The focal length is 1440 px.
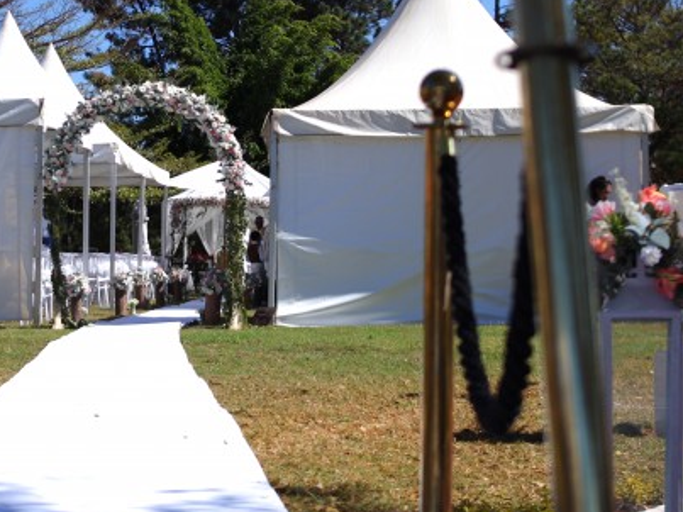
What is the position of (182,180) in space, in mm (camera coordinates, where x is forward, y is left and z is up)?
(26826, 2974, 1404)

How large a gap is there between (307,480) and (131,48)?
138 feet

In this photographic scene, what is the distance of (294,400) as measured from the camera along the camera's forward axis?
10004 millimetres

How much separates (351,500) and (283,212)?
40.4 ft

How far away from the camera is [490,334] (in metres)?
16.8

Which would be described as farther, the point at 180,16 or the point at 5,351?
the point at 180,16

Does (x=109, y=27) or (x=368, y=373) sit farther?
(x=109, y=27)

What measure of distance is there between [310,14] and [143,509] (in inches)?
1802

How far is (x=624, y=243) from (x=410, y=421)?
3.42 meters

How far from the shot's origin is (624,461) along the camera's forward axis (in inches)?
311

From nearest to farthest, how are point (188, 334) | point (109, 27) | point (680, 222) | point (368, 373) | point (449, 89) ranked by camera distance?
1. point (449, 89)
2. point (680, 222)
3. point (368, 373)
4. point (188, 334)
5. point (109, 27)

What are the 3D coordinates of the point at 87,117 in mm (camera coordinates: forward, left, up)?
(18232, 3254, 1764)

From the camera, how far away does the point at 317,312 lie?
18668mm

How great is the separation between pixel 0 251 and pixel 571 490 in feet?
53.2

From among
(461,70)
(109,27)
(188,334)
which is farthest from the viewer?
(109,27)

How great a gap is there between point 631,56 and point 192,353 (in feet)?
105

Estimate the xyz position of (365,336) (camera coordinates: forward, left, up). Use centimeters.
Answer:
(1660, -25, -90)

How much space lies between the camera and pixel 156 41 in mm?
47811

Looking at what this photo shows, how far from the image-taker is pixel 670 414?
5.48 m

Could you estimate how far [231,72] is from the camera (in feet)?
134

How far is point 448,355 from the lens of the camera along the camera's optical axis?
4091 mm

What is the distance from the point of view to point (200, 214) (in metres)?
35.4
